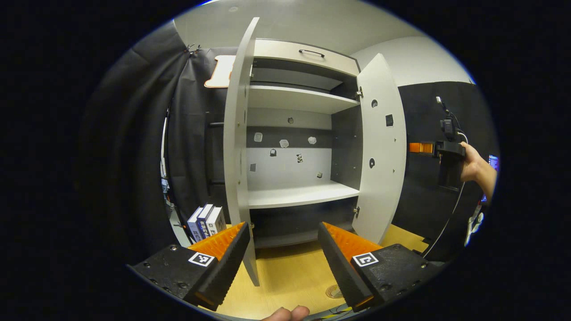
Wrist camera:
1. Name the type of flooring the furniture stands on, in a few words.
Light wood-look floor
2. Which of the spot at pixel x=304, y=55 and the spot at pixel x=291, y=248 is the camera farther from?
the spot at pixel x=291, y=248
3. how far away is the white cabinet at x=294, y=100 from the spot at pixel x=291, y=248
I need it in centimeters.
75.2 centimeters
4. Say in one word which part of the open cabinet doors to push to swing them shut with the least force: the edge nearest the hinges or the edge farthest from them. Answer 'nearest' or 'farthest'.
Farthest
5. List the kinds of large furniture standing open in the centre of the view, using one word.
Cabinet
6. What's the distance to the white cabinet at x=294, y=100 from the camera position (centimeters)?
55.2 centimeters
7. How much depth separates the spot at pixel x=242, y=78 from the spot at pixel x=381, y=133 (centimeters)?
22.6 centimeters
